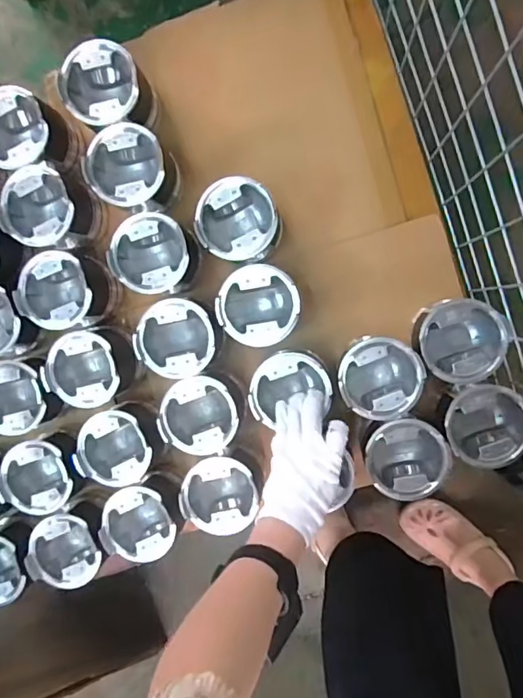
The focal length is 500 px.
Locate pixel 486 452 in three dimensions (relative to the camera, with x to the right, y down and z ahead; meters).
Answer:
(0.267, 0.123, 0.596)

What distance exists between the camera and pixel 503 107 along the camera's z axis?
62.7 centimetres

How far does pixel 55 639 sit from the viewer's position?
1.175 metres

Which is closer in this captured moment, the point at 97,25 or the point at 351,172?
the point at 351,172

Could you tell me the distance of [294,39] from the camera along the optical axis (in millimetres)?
675

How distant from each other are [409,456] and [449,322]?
184 millimetres

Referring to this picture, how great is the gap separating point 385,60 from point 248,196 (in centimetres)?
25.6

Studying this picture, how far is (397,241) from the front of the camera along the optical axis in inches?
26.83

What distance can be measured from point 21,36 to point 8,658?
136.8 centimetres

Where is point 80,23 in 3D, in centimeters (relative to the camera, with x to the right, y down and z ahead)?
(-37.1, -66.7, 103.3)

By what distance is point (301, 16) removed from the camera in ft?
2.194

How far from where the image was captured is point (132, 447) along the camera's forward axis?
70.9 cm

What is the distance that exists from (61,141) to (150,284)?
0.778ft

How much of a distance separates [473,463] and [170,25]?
69.1 centimetres

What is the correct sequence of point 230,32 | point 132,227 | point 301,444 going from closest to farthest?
point 301,444 < point 132,227 < point 230,32

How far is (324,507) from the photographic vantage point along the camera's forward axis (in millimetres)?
537

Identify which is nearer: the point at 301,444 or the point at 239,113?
the point at 301,444

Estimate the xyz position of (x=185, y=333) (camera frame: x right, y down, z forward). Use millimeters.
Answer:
(-102, -21, 676)

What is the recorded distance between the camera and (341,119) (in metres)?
0.679

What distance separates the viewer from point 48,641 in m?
1.167

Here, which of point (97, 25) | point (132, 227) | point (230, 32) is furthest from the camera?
point (97, 25)

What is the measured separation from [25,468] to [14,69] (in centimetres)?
86.8

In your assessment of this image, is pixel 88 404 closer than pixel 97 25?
Yes
